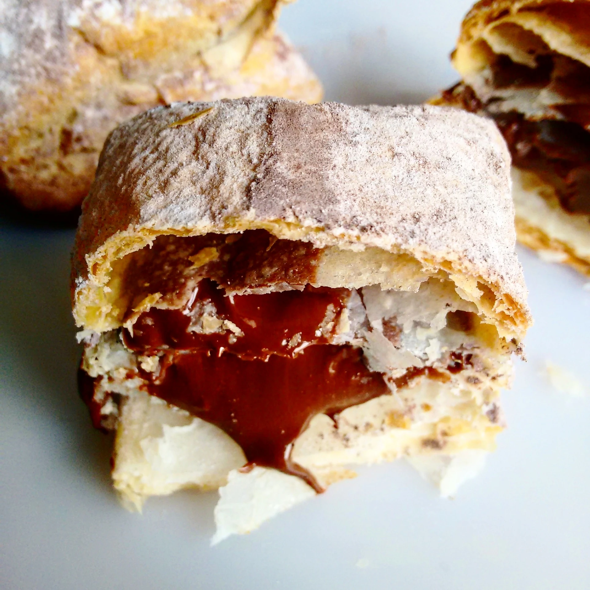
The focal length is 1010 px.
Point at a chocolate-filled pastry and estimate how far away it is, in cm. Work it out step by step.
Location: (294, 296)
Edges: (85, 349), (514, 243)
Apparent size = √((514 - 85)² + (349 - 243)²) = 442 px
True size ≈ 5.9 cm
Distance from the camera = focal length · true size / apparent size = 1010 · 5.9 / 442 = 13.5 cm
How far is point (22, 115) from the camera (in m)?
0.16
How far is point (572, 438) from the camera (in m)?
0.16
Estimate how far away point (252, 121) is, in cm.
12.8
